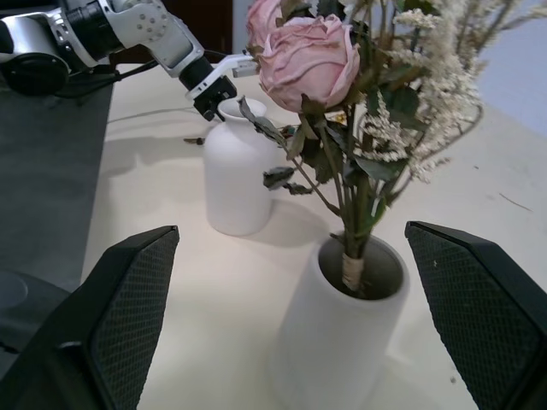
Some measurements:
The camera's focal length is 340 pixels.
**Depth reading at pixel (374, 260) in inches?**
8.1

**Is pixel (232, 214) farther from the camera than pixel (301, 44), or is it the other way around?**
pixel (232, 214)

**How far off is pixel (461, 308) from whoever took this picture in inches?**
2.9

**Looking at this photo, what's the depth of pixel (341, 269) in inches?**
8.2

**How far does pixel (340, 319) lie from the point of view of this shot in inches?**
7.1

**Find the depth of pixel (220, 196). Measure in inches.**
13.6

